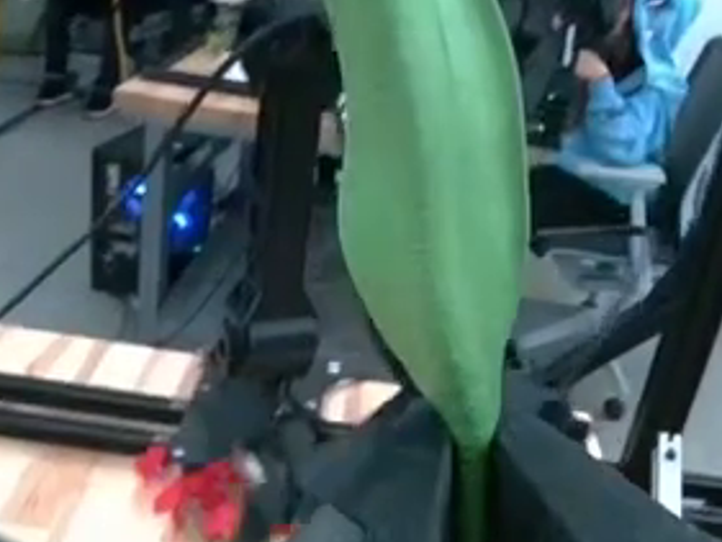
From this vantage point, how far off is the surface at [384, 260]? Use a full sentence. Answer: As far as I can tell, the surface at [384, 260] is 96 mm from the camera.
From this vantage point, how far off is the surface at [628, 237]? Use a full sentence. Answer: As far as I can tell, the surface at [628, 237] is 2254 mm from the camera.
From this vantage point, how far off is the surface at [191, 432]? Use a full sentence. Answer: As far as I can tell, the surface at [191, 432] is 770 mm from the camera.
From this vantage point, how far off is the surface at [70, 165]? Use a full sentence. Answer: As far as I can tell, the surface at [70, 165] is 3736 mm from the camera.
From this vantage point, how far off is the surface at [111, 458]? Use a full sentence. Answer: As far as I can tell, the surface at [111, 458] is 762 mm from the camera.
